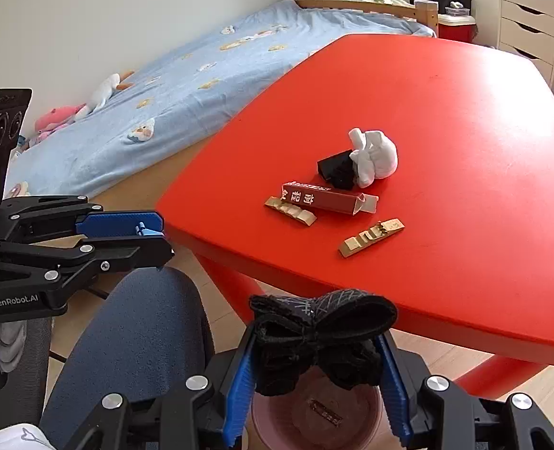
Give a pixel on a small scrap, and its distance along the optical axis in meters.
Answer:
(327, 413), 0.523 meters

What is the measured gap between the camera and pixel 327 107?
41.1cm

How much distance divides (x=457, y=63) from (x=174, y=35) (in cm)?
161.3

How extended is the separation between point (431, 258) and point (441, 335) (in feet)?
0.208

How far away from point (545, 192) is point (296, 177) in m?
0.281

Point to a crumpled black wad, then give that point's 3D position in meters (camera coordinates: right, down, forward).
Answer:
(321,335), at (0.014, 0.036, 0.091)

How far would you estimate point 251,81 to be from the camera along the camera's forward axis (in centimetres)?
72.8

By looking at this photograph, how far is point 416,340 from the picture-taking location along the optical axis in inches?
23.12

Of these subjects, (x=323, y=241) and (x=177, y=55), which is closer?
(x=323, y=241)

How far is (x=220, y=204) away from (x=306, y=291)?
5.65 inches

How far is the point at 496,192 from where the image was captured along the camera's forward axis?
0.233 metres

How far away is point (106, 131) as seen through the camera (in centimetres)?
94.1

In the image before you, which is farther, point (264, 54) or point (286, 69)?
point (264, 54)

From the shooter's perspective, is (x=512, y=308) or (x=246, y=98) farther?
(x=246, y=98)

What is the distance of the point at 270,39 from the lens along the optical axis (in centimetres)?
110.3

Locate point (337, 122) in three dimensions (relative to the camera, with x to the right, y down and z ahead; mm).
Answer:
(78, -139, 374)

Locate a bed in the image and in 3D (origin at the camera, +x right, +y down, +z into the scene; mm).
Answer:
(200, 71), at (-317, -612, 1028)

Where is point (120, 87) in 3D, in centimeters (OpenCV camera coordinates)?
(-88.9, -77.9, 134.3)

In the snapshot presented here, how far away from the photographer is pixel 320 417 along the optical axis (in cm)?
52.3

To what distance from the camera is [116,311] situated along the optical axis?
0.266 metres
